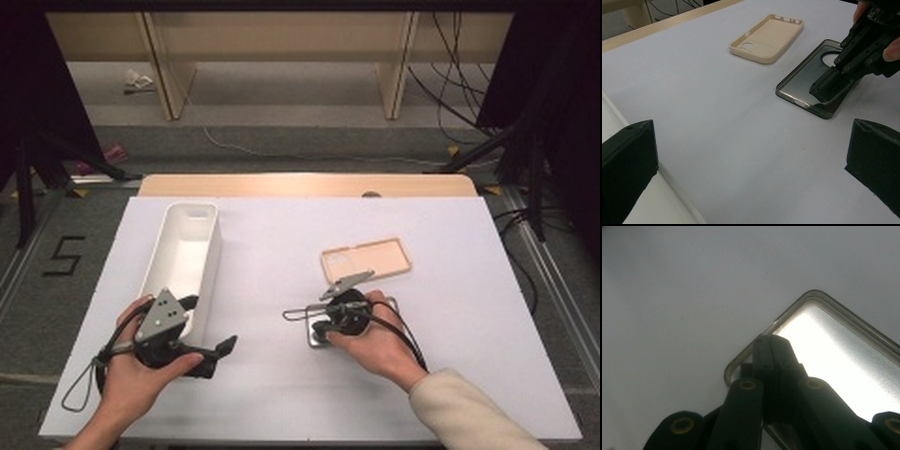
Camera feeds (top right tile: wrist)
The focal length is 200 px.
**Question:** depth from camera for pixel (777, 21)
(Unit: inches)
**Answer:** Approximately 17.1 inches

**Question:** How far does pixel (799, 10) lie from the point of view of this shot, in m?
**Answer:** Approximately 0.480 metres

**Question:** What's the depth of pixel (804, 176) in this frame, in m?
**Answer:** Approximately 0.197 metres

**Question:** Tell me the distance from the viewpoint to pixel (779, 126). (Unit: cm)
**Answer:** Approximately 23.9 centimetres

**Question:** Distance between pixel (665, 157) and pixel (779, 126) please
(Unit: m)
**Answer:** Approximately 0.129 metres

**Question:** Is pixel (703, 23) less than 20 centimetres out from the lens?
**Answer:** No

